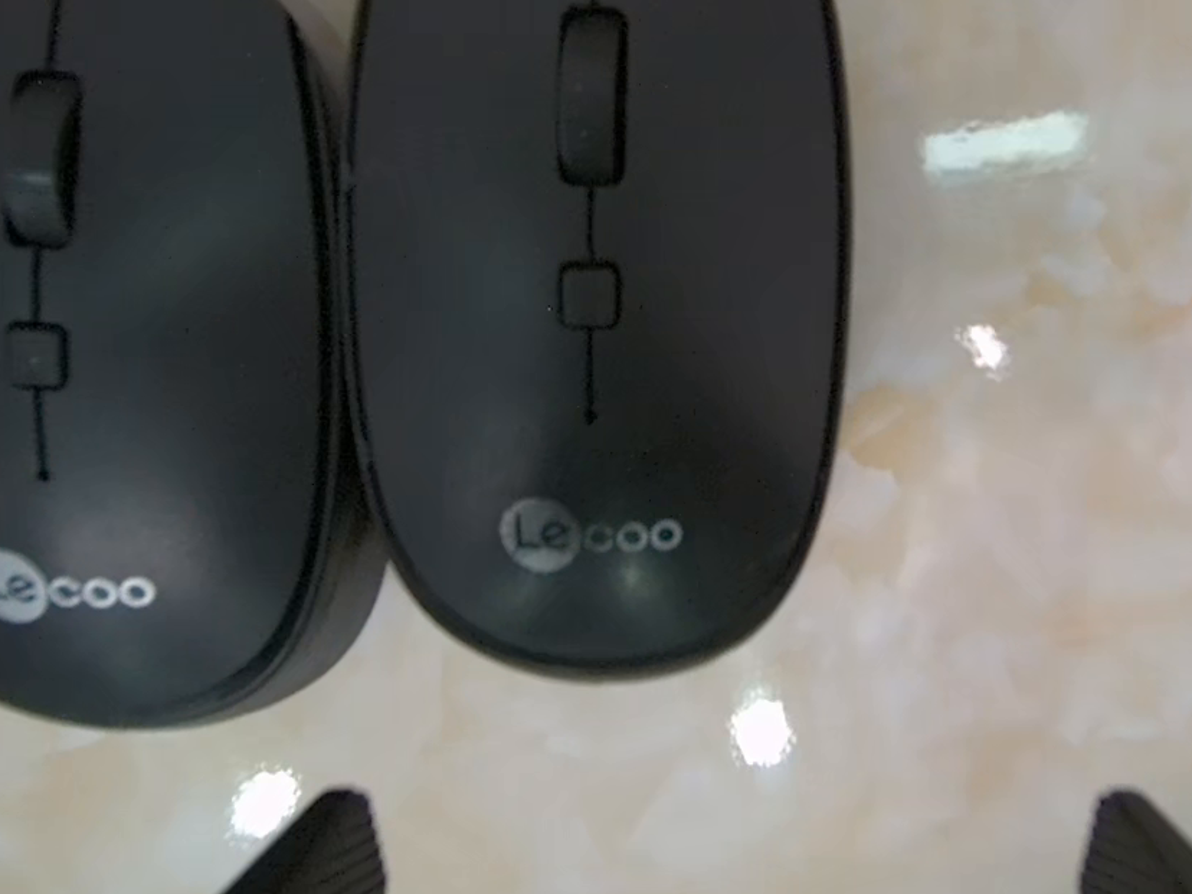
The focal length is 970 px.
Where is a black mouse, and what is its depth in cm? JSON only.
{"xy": [596, 205], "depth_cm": 10.2}
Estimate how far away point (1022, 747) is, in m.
0.161
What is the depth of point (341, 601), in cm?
12.4
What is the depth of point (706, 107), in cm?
10.2
